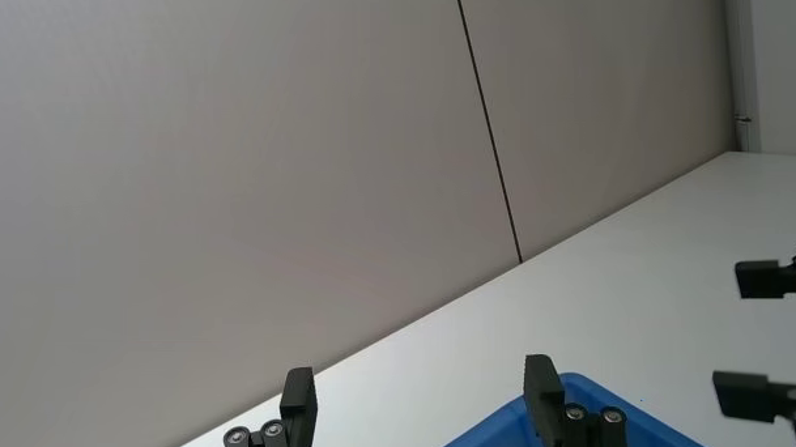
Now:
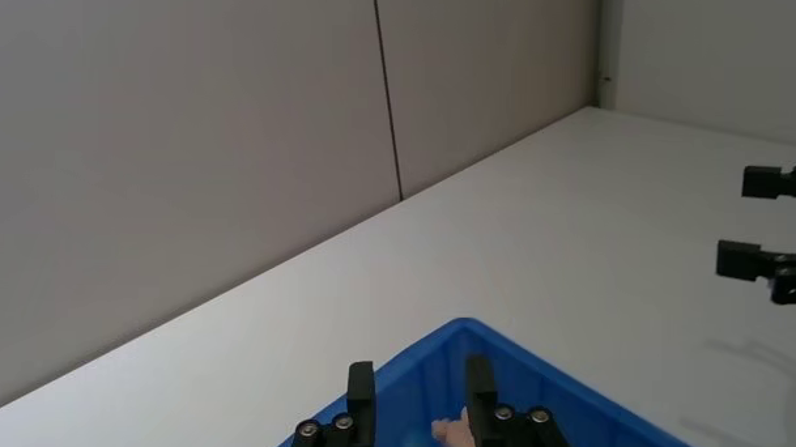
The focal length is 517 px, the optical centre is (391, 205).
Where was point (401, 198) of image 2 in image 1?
[520, 260]
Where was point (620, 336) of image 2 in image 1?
hidden
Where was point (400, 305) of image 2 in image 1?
[516, 366]
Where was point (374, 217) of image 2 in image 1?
[493, 281]
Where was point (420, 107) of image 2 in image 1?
[532, 170]
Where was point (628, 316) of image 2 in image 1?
[780, 379]
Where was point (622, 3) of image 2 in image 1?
[751, 39]
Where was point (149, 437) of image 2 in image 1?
out of view
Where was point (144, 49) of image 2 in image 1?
[275, 142]
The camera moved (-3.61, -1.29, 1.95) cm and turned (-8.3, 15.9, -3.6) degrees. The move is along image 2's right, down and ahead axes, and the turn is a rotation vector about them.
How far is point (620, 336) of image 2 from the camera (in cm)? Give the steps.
In image 1: hidden, so can't triangulate
Estimated depth ≈ 40.9 cm
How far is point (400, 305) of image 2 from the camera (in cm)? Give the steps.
In image 1: (516, 366)
Lens distortion: small
With the camera's turn undone = (516, 366) rotated by (8.3, -15.9, 3.6) degrees = (361, 286)
Parallax in x = 361 - 400 = -39 px
Pixels from centre = 361 - 391 = -30 px
Depth = (focal length × move right - pixels from centre × move ahead) / parallax = (517 × (-3.61) - (-30) × 1.95) / (-39) = (-1866.37 - (-58.5)) / (-39) = -1807.87 / (-39) = 46.4 cm
